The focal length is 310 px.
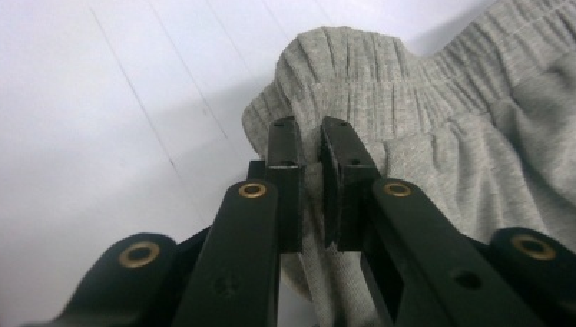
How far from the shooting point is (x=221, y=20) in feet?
0.604

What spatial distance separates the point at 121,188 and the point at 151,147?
0.081 ft

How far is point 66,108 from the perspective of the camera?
0.526 ft

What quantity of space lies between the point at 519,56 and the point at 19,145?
0.907 feet

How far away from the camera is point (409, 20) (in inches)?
7.83

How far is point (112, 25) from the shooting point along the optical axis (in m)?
0.176

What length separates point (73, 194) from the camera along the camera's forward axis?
14.8cm

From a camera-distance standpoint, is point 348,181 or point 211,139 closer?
point 348,181

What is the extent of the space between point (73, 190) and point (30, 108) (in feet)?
0.165

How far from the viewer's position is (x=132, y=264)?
0.059 meters

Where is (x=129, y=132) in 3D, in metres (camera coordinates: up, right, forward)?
(0.016, -0.081, 0.160)

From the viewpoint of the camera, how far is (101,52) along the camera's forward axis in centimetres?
17.1

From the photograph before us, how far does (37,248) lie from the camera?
140 millimetres

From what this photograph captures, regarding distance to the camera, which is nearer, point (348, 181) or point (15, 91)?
point (348, 181)

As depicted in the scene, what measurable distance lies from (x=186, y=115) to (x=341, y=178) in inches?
4.28

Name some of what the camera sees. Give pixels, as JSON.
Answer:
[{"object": "ribbed grey cloth", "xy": [331, 85]}]

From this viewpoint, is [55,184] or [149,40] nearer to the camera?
[55,184]

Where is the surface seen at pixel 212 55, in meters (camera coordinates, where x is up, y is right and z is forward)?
(0.062, -0.043, 0.177)
